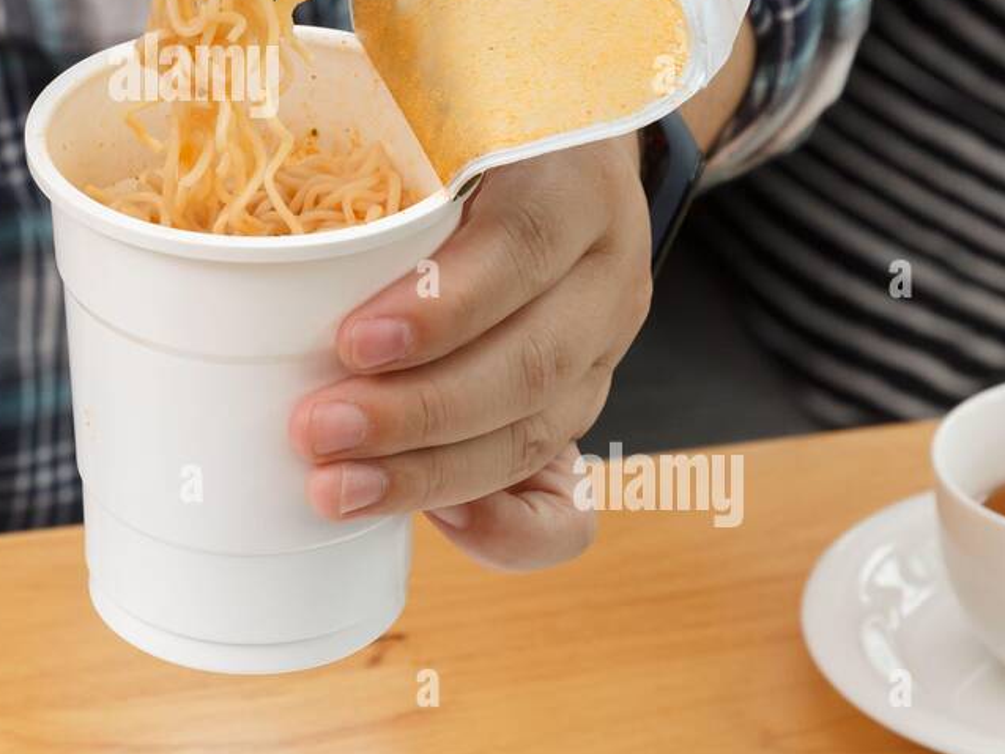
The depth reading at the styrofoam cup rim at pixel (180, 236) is 68.1 cm.
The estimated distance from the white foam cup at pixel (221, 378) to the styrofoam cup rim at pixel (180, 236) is 4.0 cm.
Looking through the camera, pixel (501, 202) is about 75.3 cm away.
